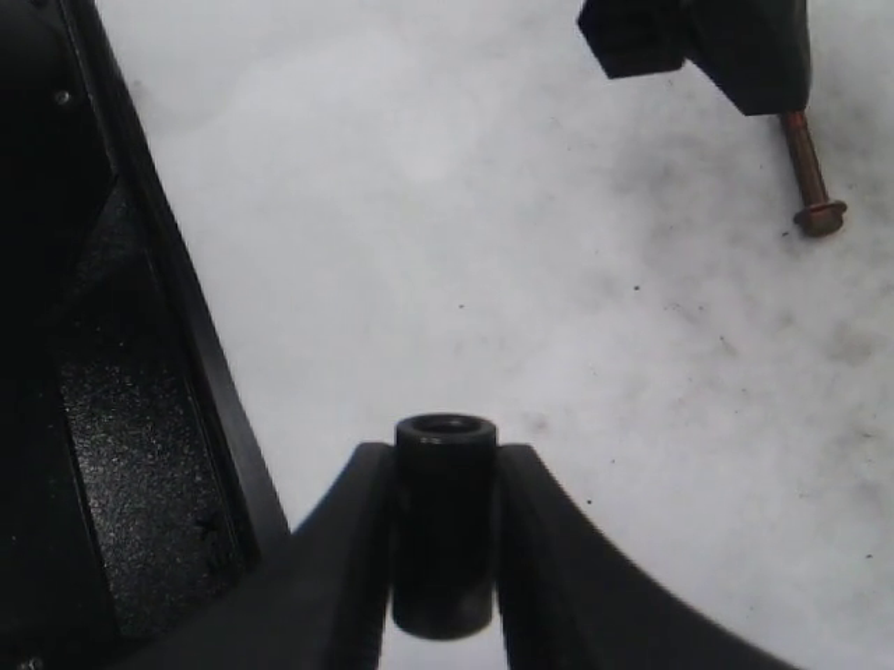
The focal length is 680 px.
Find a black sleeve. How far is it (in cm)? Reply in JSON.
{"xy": [444, 521], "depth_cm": 10.5}
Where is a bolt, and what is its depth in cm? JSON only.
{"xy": [809, 173], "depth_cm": 30.0}
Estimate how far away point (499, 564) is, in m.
0.108
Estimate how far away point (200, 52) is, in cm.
37.6
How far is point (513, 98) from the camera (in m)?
0.340
